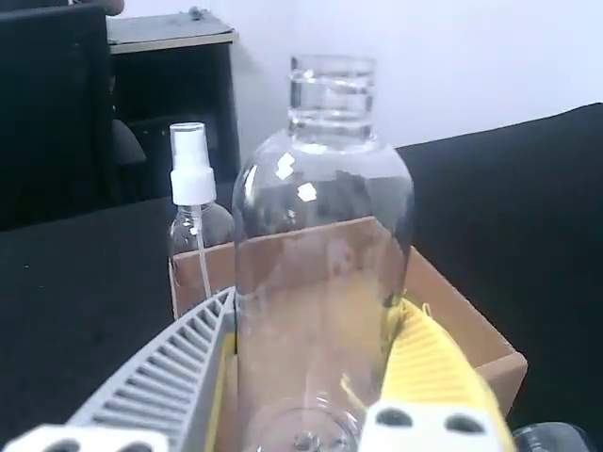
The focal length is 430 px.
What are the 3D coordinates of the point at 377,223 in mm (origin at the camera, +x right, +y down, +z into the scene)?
(18, 1, 89)

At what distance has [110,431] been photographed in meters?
0.07

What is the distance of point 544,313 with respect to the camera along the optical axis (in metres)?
0.31

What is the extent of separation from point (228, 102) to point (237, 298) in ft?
5.38

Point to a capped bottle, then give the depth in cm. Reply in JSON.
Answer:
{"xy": [193, 217], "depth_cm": 23.9}

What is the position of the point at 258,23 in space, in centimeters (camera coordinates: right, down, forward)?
(-11.4, -72.2, 156.9)

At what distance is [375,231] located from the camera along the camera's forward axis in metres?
0.09

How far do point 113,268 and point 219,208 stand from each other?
0.542ft

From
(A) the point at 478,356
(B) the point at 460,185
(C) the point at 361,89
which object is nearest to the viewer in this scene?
(C) the point at 361,89

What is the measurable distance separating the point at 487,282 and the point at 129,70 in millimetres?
1446

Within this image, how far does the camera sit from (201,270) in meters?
0.25

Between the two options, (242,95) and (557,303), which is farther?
(242,95)

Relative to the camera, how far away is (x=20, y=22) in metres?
0.53

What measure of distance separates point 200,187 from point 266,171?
0.15 metres

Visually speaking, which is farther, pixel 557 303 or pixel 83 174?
pixel 83 174

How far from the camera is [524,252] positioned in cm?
37.5

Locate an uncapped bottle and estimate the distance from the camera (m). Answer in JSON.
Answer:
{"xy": [325, 236], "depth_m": 0.087}

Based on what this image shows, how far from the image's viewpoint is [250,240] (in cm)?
9.7

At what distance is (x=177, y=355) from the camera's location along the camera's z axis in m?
0.10
